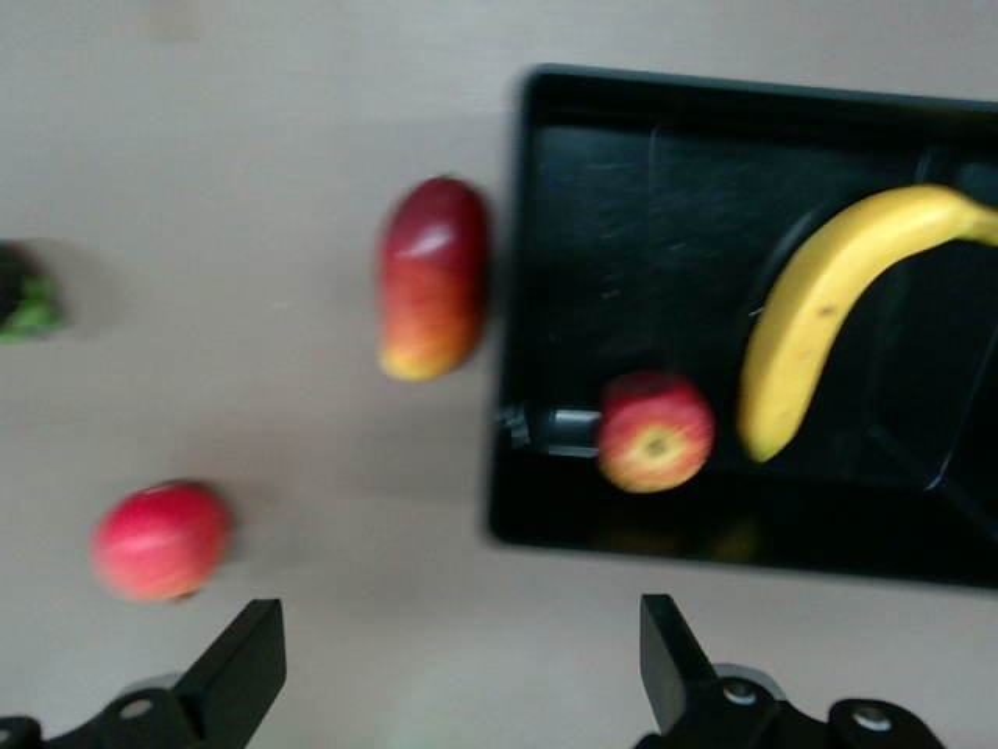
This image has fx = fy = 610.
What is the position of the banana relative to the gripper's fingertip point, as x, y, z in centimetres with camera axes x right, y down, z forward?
(22.4, -14.7, 16.3)
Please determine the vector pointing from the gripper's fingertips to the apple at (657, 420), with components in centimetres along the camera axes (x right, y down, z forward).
(9.8, -4.0, 18.1)
